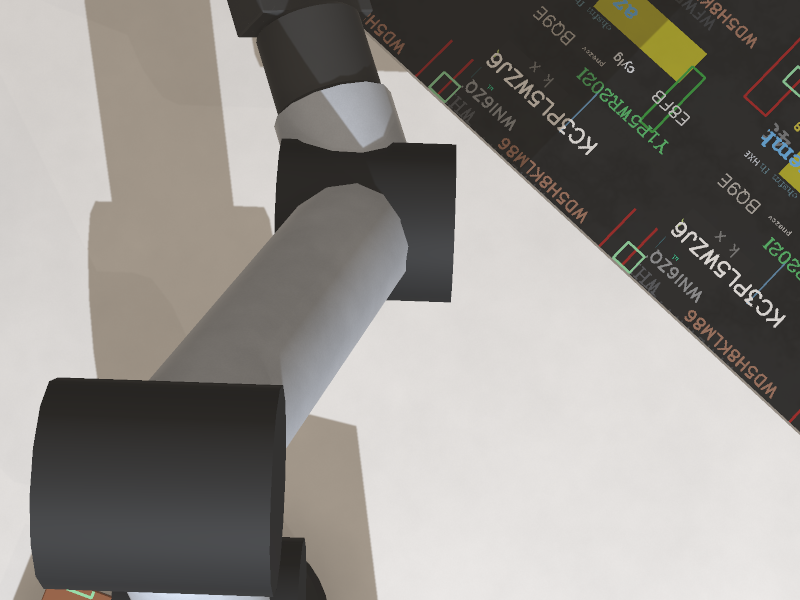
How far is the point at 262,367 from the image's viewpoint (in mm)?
858

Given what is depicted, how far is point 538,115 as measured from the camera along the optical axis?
6.820ft

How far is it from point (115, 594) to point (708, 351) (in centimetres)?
43.6

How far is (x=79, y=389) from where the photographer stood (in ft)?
2.625

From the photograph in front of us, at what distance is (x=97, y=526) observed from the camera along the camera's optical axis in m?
0.775

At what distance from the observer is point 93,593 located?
45.76 inches

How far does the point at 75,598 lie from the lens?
116.2 centimetres

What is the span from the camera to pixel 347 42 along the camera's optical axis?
1076 millimetres

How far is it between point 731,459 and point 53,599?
435 millimetres

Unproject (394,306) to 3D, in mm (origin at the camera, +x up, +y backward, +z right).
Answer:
(-4, -1235, -4)

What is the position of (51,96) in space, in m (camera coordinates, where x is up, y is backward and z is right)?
(0.135, -1.262, -0.231)

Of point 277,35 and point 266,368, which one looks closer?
point 266,368

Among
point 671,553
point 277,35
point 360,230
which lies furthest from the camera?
point 671,553

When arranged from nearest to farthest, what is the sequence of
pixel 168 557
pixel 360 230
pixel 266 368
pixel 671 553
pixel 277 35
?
pixel 168 557, pixel 266 368, pixel 360 230, pixel 277 35, pixel 671 553

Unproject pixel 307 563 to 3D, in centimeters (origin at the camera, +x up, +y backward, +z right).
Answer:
(-16.3, -117.2, -5.7)

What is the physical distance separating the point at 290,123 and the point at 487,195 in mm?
219

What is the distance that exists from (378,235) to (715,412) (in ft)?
1.063

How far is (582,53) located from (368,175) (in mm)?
1095

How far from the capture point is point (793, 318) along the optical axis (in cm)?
203.6

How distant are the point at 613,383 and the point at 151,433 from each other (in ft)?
1.659

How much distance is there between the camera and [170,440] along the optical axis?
77.9 centimetres

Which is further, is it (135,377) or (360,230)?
(135,377)

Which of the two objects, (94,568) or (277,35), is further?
(277,35)
